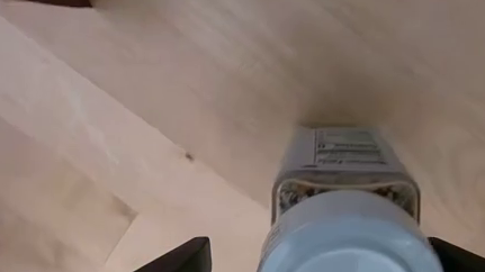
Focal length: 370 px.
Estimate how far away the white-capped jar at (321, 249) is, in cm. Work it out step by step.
True size ~ 3.7 cm
Endpoints: (263, 249), (431, 249)
Size in the image = 431 - 263 = 168 px
Depth = focal length * true size / size in the image = 370 * 3.7 / 168 = 8.1 cm
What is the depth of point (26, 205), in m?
0.205
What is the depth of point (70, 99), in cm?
18.1
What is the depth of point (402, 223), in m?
0.080
